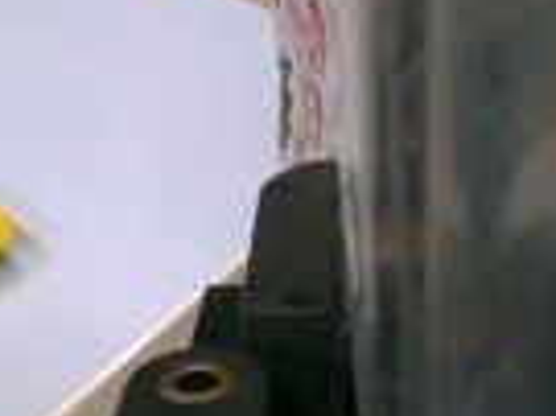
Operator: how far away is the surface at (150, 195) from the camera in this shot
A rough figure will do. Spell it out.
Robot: fourteen inches
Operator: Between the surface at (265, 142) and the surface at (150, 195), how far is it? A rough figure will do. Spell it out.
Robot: two inches
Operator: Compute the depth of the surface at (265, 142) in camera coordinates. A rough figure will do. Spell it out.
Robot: fourteen inches
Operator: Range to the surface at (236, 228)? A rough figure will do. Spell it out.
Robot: thirteen inches
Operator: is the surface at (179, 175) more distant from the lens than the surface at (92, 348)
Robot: yes
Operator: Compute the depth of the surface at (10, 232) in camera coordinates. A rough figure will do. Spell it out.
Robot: twelve inches
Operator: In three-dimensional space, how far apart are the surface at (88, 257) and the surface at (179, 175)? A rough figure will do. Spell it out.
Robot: two inches
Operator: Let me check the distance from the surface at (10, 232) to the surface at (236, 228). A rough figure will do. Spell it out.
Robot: three inches
